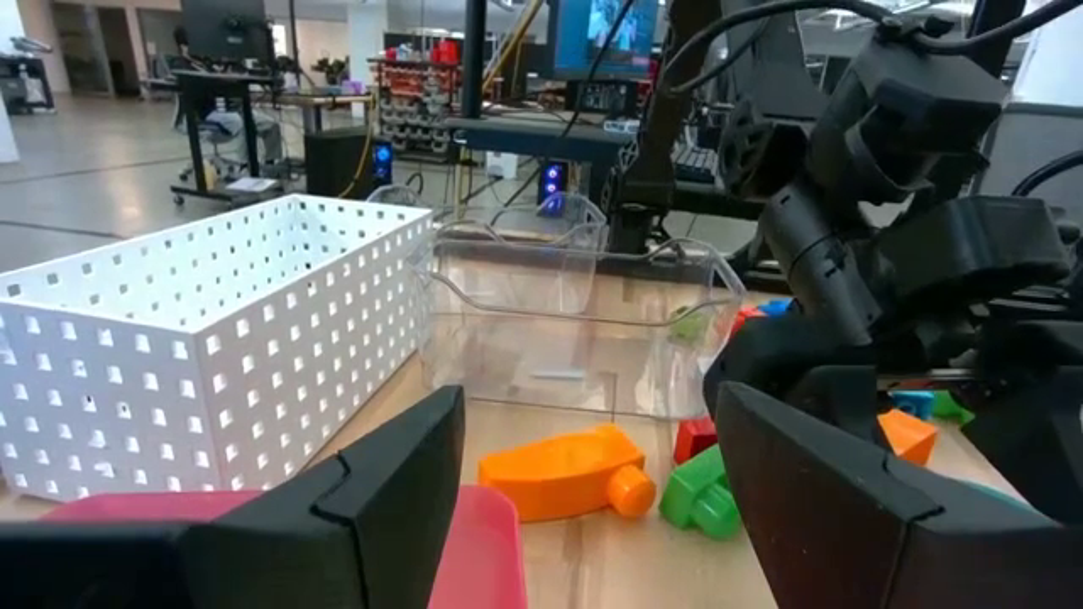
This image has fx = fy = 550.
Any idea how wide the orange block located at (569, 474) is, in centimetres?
~4.7 centimetres.
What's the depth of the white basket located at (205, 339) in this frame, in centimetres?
~25.1 centimetres.
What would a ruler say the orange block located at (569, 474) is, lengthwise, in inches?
~3.7 inches.
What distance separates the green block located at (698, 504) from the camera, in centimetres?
~31.1 centimetres.
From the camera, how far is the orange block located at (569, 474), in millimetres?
~315 millimetres.
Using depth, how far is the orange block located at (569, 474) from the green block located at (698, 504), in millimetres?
~75 millimetres.
